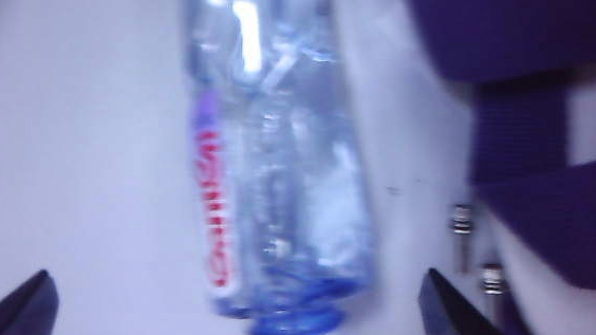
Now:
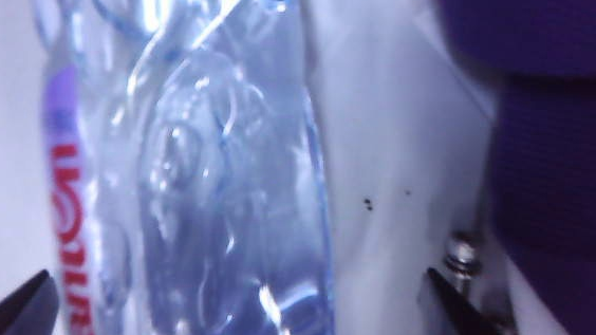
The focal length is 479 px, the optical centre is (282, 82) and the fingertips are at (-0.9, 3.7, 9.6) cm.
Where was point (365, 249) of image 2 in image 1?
[393, 222]
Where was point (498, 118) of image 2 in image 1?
[473, 121]
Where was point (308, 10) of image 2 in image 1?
[345, 63]
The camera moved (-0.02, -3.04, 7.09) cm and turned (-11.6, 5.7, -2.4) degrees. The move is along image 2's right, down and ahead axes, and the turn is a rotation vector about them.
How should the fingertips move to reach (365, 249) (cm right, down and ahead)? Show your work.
Match in image 1: (393, 222)
Lens distortion: small
Without the rotation = (393, 222) rotated by (11.6, -5.7, 2.4) degrees = (337, 123)
Shift in y = 123 - 249 = -126 px
Pixels from centre = 123 - 82 = 41 px
Depth = (focal length · move down - pixels from centre · move ahead) / shift = (479 · (-3.04) - 41 · 7.09) / (-126) = (-1456.16 - 290.69) / (-126) = -1746.85 / (-126) = 13.9 cm
Right of the camera = (x - centre x) · depth / focal length = (365 - 282) · 13.9 / 479 = 2.4 cm
Down from the camera = (y - centre y) · depth / focal length = (249 - 82) · 13.9 / 479 = 4.8 cm
From the fingertips = (right, down, depth) - fingertips = (2.4, 4.8, 13.9) - (-0.9, 3.7, 9.6) = (3.3, 1.1, 4.3) cm
Would closing now pinch that exact spot? no
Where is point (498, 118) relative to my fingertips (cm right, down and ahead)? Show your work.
Match in image 1: (473, 121)
Lens distortion: small
Without the rotation = (473, 121) rotated by (11.6, -5.7, 2.4) degrees = (420, 31)
Shift in y = 31 - 118 = -87 px
Pixels from centre = 31 - 82 = -51 px
Depth = (focal length · move down - pixels from centre · move ahead) / shift = (479 · (-3.04) - (-51) · 7.09) / (-87) = (-1456.16 - (-361.59)) / (-87) = -1094.57 / (-87) = 12.6 cm
Right of the camera = (x - centre x) · depth / focal length = (498 - 282) · 12.6 / 479 = 5.7 cm
Down from the camera = (y - centre y) · depth / focal length = (118 - 82) · 12.6 / 479 = 0.9 cm
From the fingertips = (right, down, depth) - fingertips = (5.7, 0.9, 12.6) - (-0.9, 3.7, 9.6) = (6.6, -2.8, 3.0) cm
Would closing now pinch that exact spot? no
